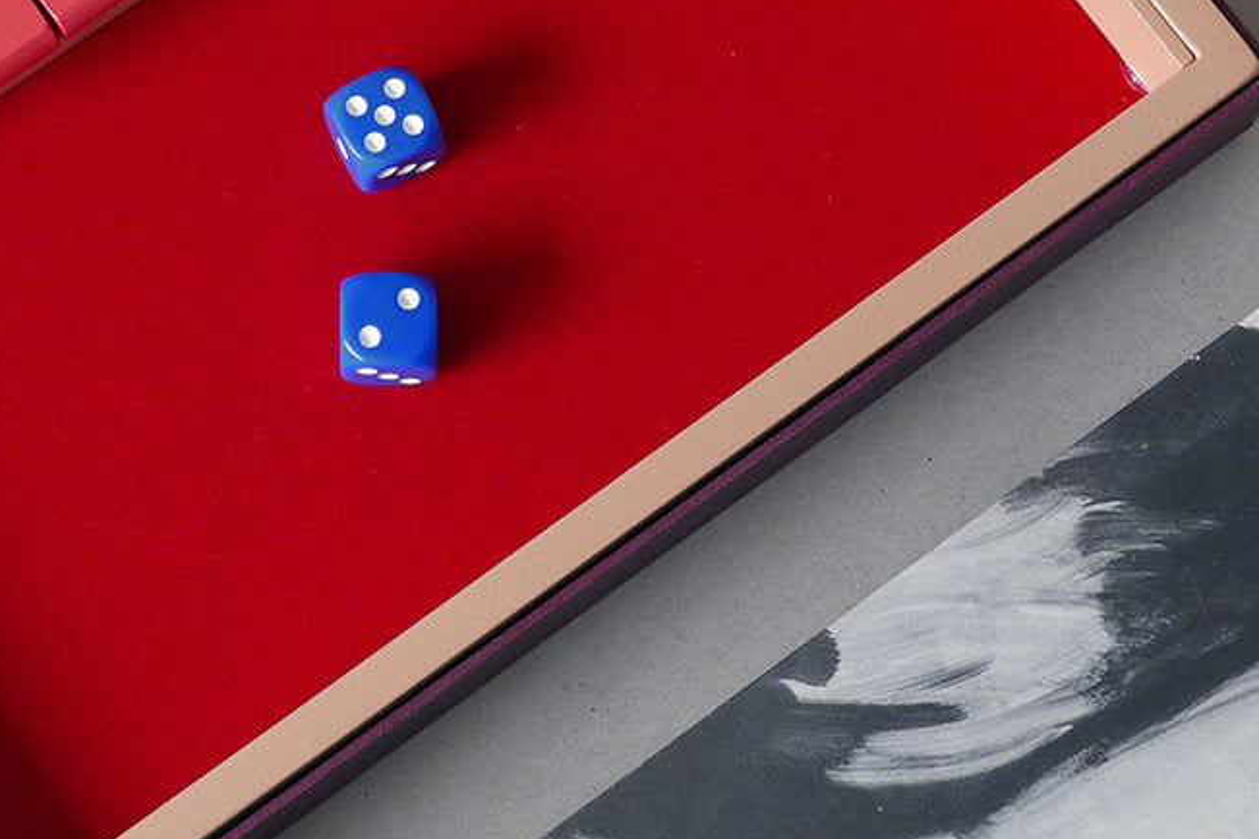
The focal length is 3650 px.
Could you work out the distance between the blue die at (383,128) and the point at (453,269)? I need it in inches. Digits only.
1.1

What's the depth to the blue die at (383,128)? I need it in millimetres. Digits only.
573

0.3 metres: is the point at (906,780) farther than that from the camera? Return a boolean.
True

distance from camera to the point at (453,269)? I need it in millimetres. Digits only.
588

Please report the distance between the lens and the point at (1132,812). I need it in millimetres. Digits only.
583

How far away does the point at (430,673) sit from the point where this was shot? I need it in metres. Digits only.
0.557

